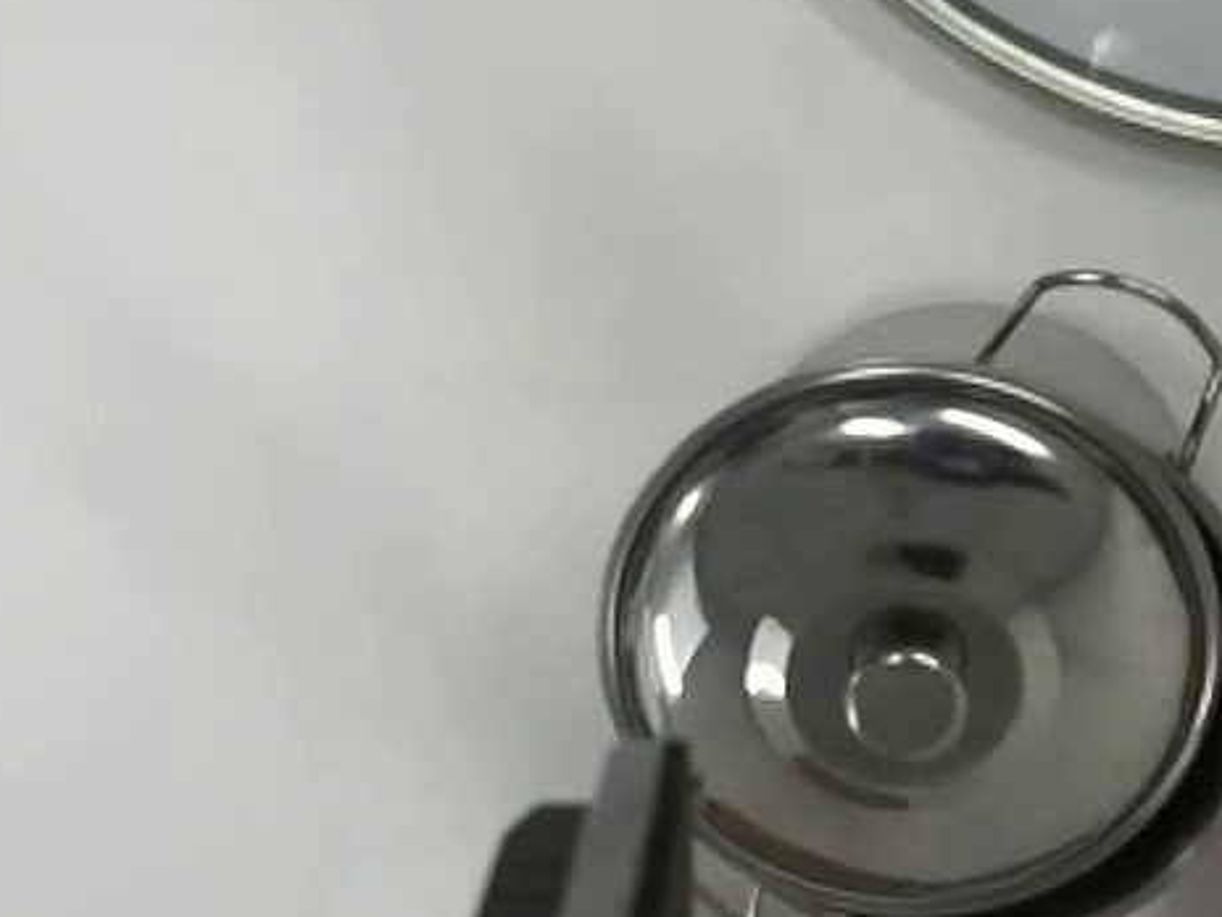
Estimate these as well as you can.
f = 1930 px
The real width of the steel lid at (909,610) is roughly 3.6 in.
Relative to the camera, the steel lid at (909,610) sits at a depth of 11.3 in.
